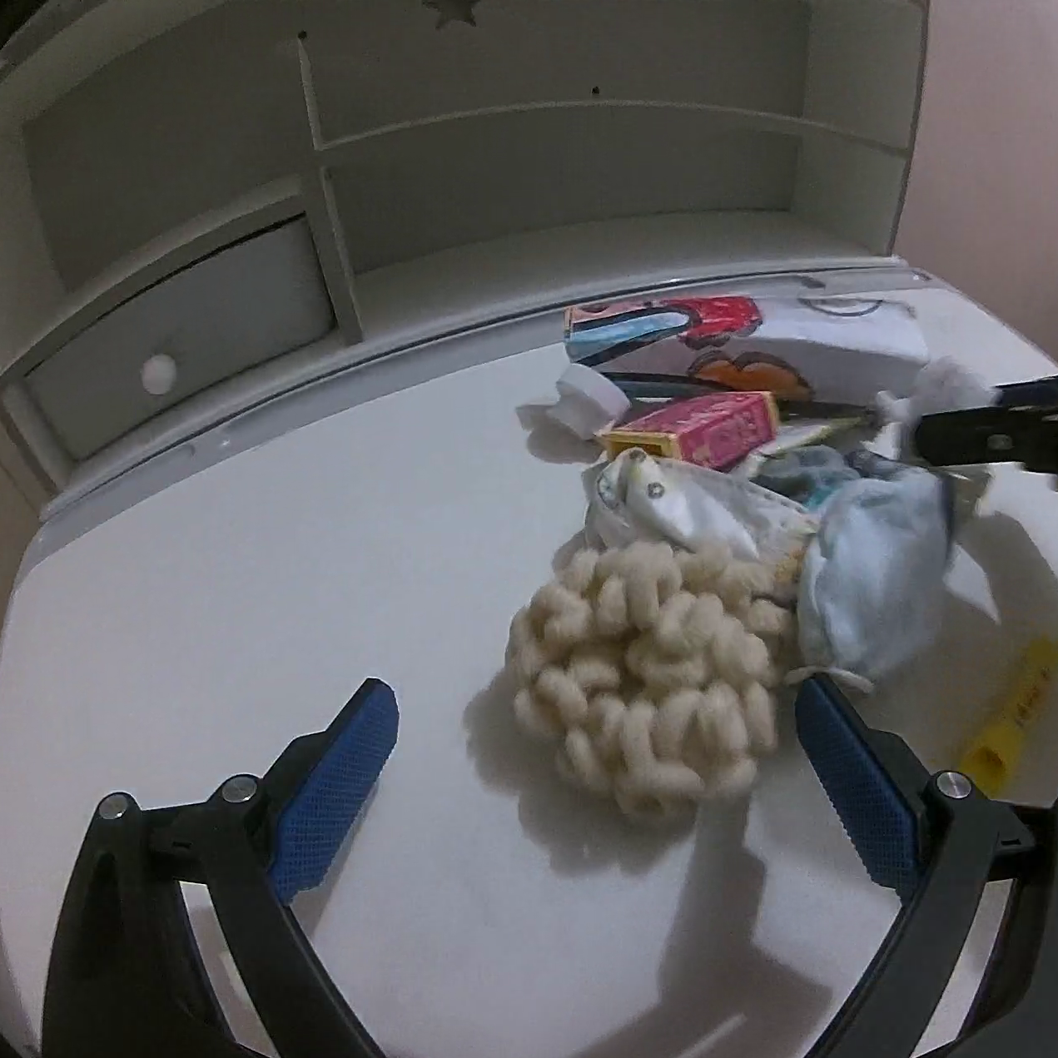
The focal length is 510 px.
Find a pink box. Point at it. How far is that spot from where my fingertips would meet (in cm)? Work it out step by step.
Where the fingertips would meet: pixel (590, 674), depth ≈ 13.1 cm
Pink box: pixel (697, 428), depth ≈ 15.7 cm
Forward = object depth - fingertip depth = 15.7 - 13.1 = 2.6 cm
Right of the fingertips ≈ 3.4 cm
Down from the fingertips ≈ -7.0 cm
Straight-line distance = √(forward² + right² + down²) = √(2.6² + 3.4² + (-7.0)²) = 8.2 cm
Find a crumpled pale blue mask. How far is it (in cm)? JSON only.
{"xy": [873, 573], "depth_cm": 11.3}
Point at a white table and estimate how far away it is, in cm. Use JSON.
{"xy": [200, 601], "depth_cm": 15.7}
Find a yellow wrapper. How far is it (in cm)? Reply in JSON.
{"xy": [1009, 722], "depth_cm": 11.3}
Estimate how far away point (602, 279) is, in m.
0.309
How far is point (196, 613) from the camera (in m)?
0.154
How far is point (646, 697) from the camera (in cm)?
10.7
